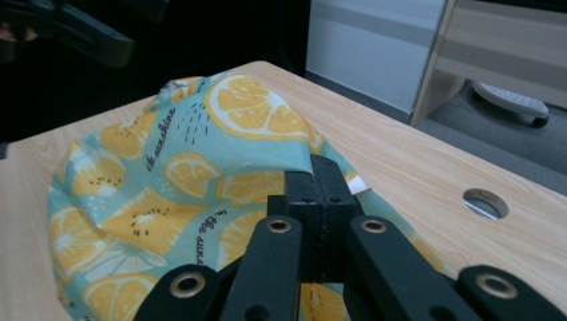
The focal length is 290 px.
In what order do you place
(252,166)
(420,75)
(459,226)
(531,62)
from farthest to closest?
(420,75), (531,62), (459,226), (252,166)

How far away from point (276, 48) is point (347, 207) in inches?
58.66

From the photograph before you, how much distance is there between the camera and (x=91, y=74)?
3.250 ft

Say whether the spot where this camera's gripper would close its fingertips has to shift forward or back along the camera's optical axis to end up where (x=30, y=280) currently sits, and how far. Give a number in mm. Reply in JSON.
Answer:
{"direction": "forward", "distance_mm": 176}

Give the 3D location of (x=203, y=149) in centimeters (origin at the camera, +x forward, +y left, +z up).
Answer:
(11.6, 3.1, 0.4)

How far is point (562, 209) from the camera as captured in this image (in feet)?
1.126

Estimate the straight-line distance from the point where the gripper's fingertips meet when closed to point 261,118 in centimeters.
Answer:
2.9

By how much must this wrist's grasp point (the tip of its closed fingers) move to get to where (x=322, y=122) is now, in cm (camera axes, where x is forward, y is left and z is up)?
(38.3, -5.9, 7.1)

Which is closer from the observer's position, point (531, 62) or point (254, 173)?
point (254, 173)

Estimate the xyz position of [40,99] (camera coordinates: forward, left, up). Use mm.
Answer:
(939, 789, 197)

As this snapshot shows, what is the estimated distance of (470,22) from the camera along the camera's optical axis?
1.120m

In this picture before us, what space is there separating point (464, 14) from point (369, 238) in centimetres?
138.8

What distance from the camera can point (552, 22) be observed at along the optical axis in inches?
37.81

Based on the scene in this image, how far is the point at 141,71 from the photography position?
3.568 ft

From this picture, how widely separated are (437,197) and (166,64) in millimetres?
1096

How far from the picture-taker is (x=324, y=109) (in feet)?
1.735

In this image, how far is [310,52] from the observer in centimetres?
169.2

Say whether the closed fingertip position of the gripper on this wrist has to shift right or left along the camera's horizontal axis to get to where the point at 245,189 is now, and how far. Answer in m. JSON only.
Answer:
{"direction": "left", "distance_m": 0.024}

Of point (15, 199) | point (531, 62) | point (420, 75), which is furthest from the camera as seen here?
point (420, 75)

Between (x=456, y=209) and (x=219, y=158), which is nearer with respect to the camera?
(x=219, y=158)

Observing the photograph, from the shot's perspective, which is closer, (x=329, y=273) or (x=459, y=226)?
(x=329, y=273)

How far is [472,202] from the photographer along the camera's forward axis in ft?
1.160

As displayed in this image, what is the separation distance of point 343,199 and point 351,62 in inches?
62.99

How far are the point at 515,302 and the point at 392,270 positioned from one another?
0.065 feet

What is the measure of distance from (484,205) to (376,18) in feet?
4.083

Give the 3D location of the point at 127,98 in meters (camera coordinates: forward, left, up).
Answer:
(1.107, 0.594, 0.237)

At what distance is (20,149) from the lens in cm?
45.4
